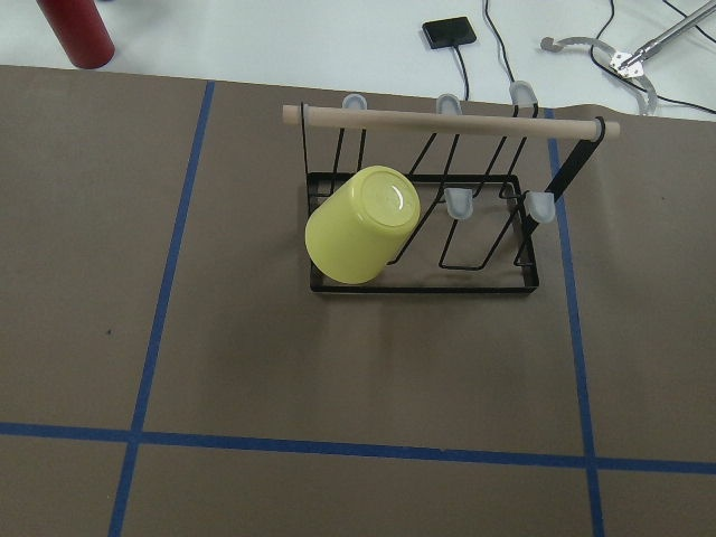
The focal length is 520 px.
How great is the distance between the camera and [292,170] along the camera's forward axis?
1.853 feet

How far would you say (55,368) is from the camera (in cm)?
47.1

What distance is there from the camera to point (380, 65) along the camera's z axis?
2.519 feet

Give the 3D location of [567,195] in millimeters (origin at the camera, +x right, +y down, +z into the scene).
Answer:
(232, -84, 575)

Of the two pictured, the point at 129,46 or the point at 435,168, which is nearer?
the point at 435,168

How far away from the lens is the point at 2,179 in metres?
0.542

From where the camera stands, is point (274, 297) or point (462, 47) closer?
point (274, 297)

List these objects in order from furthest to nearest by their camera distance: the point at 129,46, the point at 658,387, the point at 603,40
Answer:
the point at 603,40
the point at 129,46
the point at 658,387

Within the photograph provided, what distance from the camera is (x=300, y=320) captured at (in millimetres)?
501

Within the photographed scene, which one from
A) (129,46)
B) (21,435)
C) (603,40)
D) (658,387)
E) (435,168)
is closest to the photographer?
(21,435)

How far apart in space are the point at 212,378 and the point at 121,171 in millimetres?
249

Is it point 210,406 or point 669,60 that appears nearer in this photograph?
point 210,406

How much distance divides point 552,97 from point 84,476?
746mm

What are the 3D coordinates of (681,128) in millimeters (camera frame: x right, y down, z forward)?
(389, -171, 621)

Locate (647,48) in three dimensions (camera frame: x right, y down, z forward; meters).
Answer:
(0.445, -0.342, 0.795)

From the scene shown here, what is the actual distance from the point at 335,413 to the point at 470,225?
0.241 m

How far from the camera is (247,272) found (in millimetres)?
517

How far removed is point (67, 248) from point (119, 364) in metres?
0.135

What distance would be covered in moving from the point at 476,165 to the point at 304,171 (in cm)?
19.2

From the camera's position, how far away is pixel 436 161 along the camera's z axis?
583 millimetres

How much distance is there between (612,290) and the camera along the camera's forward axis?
53.2cm

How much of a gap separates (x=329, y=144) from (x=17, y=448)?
16.36 inches

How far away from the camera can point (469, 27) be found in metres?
0.804
